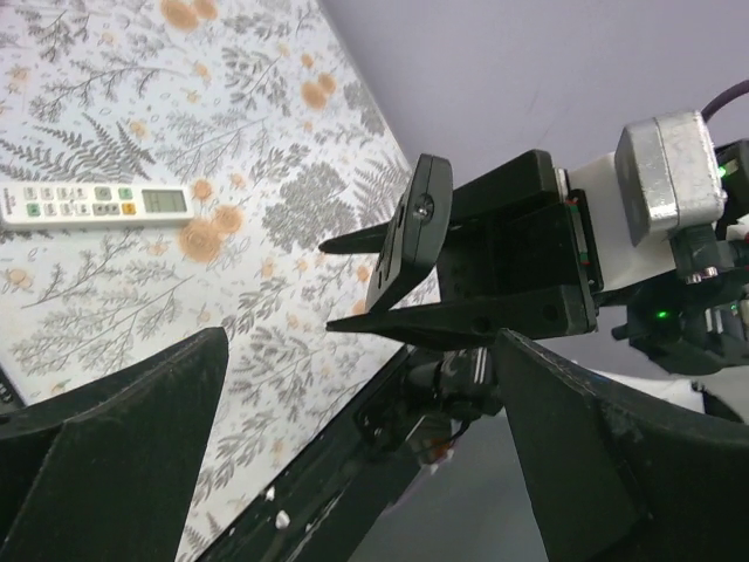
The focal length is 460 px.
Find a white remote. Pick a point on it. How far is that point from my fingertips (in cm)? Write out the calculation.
Where the fingertips would meet: pixel (361, 340), depth: about 14.9 cm
White remote: pixel (32, 205), depth: about 34.7 cm
Forward = object depth - fingertip depth = 34.7 - 14.9 = 19.8 cm
Right of the fingertips: about -25.4 cm
Down from the fingertips: about -7.9 cm
Total distance = sqrt(forward^2 + right^2 + down^2) = sqrt(19.8^2 + (-25.4)^2 + (-7.9)^2) = 33.2 cm
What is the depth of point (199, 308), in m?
0.44
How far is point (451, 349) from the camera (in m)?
0.27
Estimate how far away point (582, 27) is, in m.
0.55
